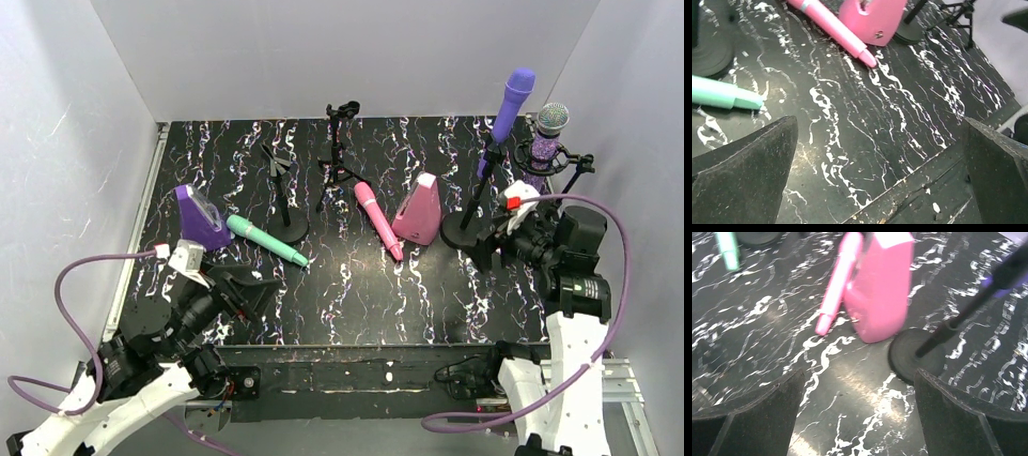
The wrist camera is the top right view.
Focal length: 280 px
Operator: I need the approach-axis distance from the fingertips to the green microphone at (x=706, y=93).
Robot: About 134 millimeters along the axis.
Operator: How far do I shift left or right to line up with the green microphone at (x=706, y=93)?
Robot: It's 216 millimeters left.
